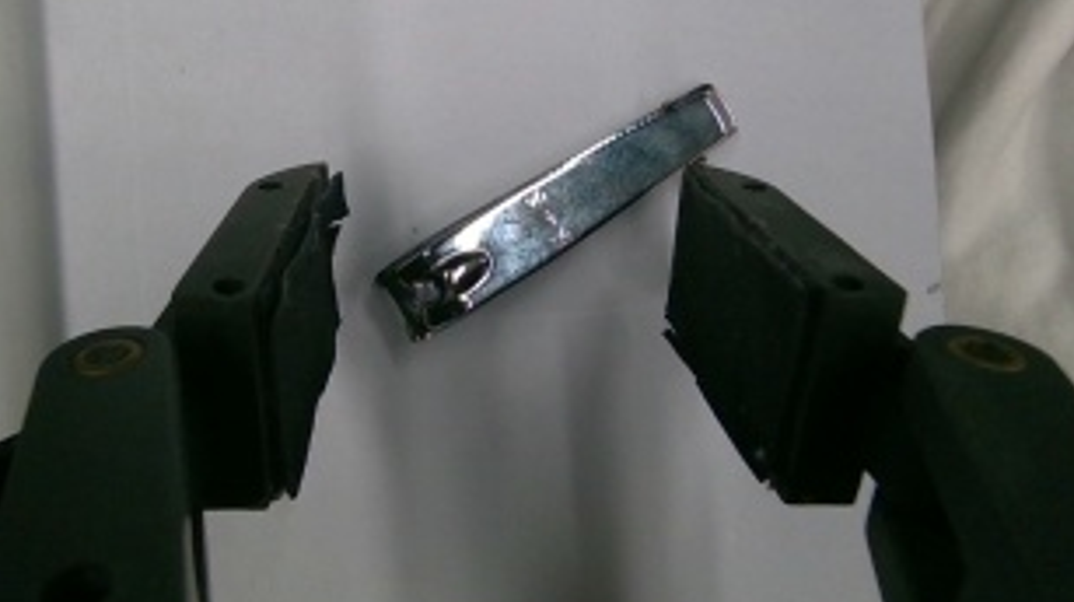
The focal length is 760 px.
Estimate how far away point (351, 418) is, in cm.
11.4
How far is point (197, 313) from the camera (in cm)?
6.6
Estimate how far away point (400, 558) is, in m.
0.114
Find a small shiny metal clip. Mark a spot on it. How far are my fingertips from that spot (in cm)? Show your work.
Where the fingertips would meet: pixel (526, 241), depth ≈ 11.2 cm
Small shiny metal clip: pixel (481, 253), depth ≈ 10.4 cm
Forward = object depth − fingertip depth = 10.4 − 11.2 = -0.8 cm
Right of the fingertips ≈ -0.7 cm
Down from the fingertips ≈ 0.2 cm
Straight-line distance = √(forward² + right² + down²) = √((-0.8)² + (-0.7)² + 0.2²) = 1.1 cm
